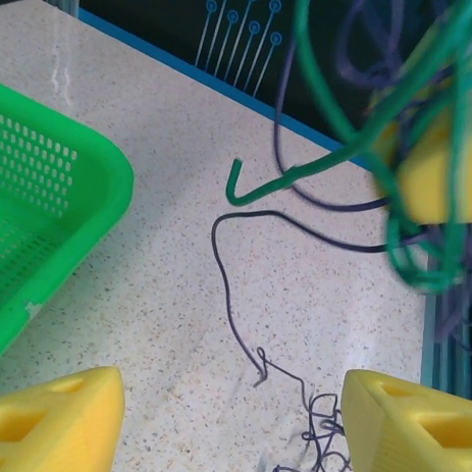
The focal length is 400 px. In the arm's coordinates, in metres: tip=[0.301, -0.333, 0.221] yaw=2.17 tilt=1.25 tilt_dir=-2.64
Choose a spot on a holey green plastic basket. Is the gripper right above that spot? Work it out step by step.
Holey green plastic basket: pixel (13, 189)
Where the gripper would land: below the picture
Offset right in the picture ≈ -0.149 m
Offset up in the picture ≈ 0.232 m
Picture right, in the arm's axes = (cos(yaw), sin(yaw)) = (cos(2.17), sin(2.17)) = (-0.564, 0.826)
Picture up, in the arm's axes = (-sin(yaw), cos(yaw)) = (-0.826, -0.564)
Move = offset right · picture right + offset up · picture up = -0.149 · (-0.564, 0.826) + 0.232 · (-0.826, -0.564) = (-0.108, -0.254) m
Goal = tip + move = (0.301, -0.333) + (-0.108, -0.254) = (0.193, -0.587) m
Length of the move = √((-0.108)² + (-0.254)²) = 0.276 m
Lined up (within 0.02 m)? 0.276 ≥ 0.02, so no
